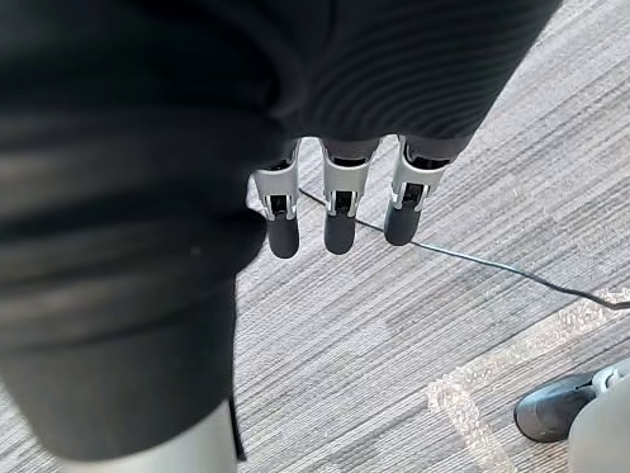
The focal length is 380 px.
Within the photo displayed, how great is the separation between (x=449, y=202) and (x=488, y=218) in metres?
0.07

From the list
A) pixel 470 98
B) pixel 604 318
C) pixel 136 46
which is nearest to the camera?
pixel 136 46

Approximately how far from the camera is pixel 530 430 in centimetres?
48.5

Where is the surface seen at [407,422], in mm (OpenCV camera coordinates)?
(140, 282, 559)

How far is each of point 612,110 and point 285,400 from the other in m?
0.67

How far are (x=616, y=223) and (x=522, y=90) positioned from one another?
0.803 ft

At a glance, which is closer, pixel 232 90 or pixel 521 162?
pixel 232 90

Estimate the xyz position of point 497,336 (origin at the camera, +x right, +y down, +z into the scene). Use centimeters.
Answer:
(26.4, 14.5, 54.1)

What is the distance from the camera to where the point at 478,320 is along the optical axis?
21.87 inches

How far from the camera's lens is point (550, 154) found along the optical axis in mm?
573

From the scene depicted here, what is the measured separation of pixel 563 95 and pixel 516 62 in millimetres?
633

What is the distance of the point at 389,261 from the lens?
630mm

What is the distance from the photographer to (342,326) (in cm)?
63.5

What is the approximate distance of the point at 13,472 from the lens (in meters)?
0.88

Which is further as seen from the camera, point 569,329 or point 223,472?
point 569,329

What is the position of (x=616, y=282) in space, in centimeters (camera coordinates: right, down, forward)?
(40.3, 6.1, 50.2)

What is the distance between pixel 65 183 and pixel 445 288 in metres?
0.59

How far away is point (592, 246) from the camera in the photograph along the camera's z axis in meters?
0.52

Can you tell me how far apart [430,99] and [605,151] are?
612 mm

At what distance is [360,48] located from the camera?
0.206 feet

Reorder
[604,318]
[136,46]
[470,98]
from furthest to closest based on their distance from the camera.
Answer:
[604,318]
[470,98]
[136,46]

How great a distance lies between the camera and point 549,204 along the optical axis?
557 millimetres

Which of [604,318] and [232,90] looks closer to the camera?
[232,90]
